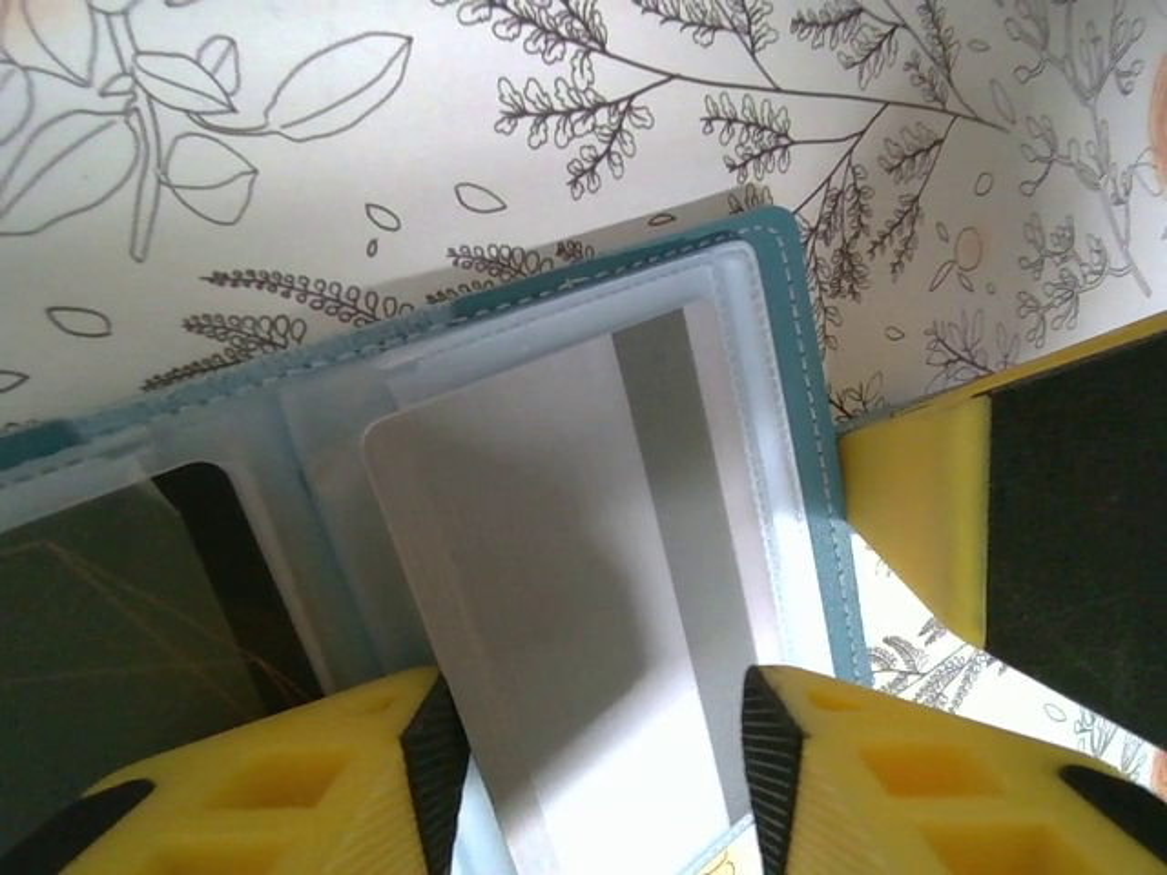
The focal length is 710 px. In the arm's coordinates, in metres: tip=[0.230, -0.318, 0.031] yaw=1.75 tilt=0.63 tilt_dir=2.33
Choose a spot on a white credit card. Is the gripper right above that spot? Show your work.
White credit card: at (549, 584)
Spot straight below the gripper: (569, 672)
Offset right in the image ≈ -0.003 m
Offset up in the image ≈ 0.014 m
Image right, in the arm's axes = (cos(yaw), sin(yaw)) = (cos(1.75), sin(1.75)) = (-0.178, 0.984)
Image up, in the arm's axes = (-sin(yaw), cos(yaw)) = (-0.984, -0.178)
Move = offset right · image right + offset up · image up = -0.003 · (-0.178, 0.984) + 0.014 · (-0.984, -0.178) = (-0.013, -0.005) m
Target = tip + move = (0.230, -0.318) + (-0.013, -0.005) = (0.217, -0.323) m
Distance to move = √((-0.013)² + (-0.005)²) = 0.014 m
Lined up (within 0.02 m)? 0.014 < 0.02, so yes
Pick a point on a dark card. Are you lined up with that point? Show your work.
Dark card: at (128, 622)
Spot straight below the gripper: (569, 672)
Offset right in the image ≈ -0.052 m
Offset up in the image ≈ 0.017 m
Image right, in the arm's axes = (cos(yaw), sin(yaw)) = (cos(1.75), sin(1.75)) = (-0.178, 0.984)
Image up, in the arm's axes = (-sin(yaw), cos(yaw)) = (-0.984, -0.178)
Move = offset right · image right + offset up · image up = -0.052 · (-0.178, 0.984) + 0.017 · (-0.984, -0.178) = (-0.007, -0.054) m
Target = tip + move = (0.230, -0.318) + (-0.007, -0.054) = (0.223, -0.372) m
Distance to move = √((-0.007)² + (-0.054)²) = 0.054 m
Lined up (within 0.02 m)? 0.054 ≥ 0.02, so no
